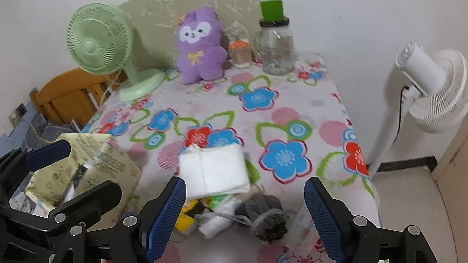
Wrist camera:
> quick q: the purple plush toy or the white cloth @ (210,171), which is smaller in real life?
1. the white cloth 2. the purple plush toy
1
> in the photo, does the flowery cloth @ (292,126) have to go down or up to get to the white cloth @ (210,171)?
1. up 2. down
2
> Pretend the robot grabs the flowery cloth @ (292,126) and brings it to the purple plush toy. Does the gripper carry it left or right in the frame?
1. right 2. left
2
